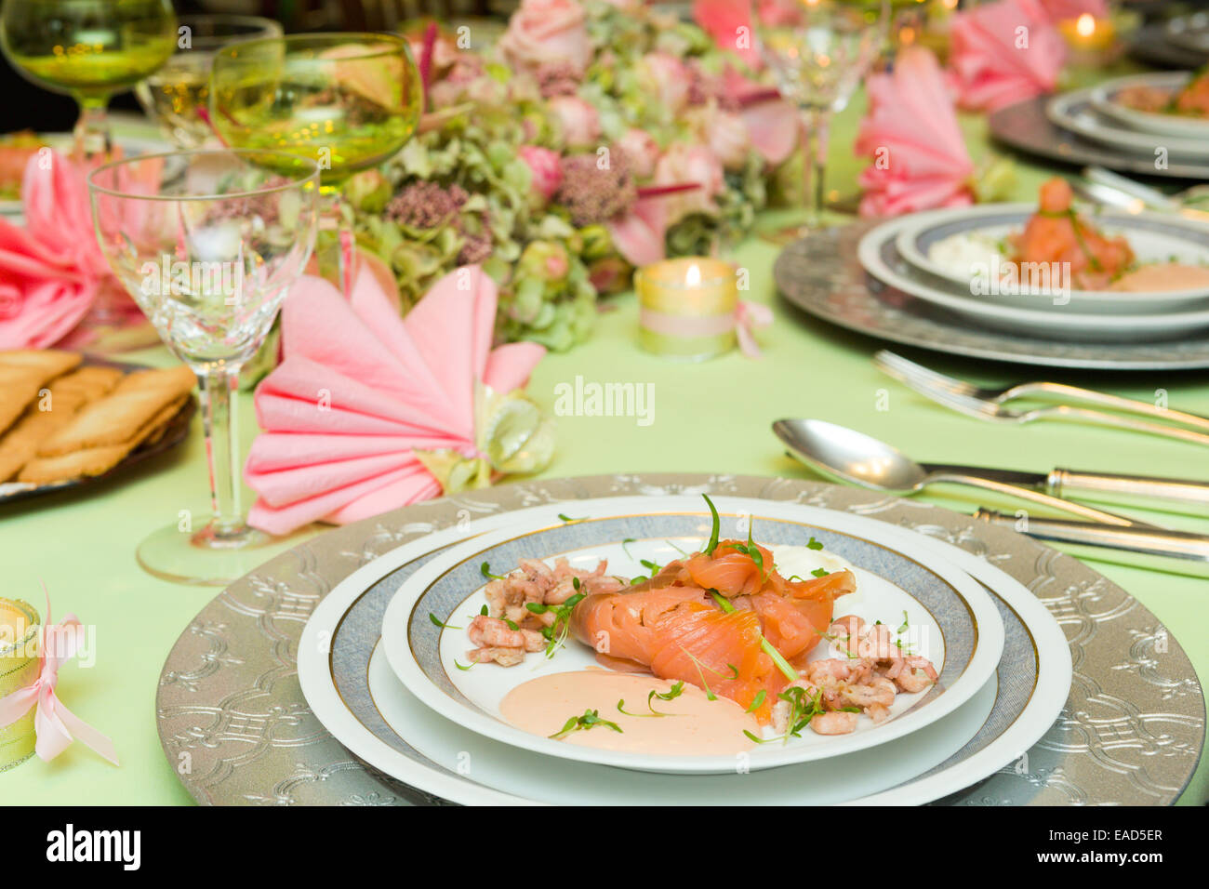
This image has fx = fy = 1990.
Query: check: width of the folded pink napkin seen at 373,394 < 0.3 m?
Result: yes
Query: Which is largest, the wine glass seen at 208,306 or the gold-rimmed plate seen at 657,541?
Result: the gold-rimmed plate
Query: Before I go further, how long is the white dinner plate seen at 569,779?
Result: 0.23 m
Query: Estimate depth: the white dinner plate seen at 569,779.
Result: 0.62 m
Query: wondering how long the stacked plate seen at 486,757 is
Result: 0.26 m
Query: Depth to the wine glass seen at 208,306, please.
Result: 0.78 m
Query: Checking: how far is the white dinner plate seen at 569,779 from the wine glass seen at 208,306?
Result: 0.27 m
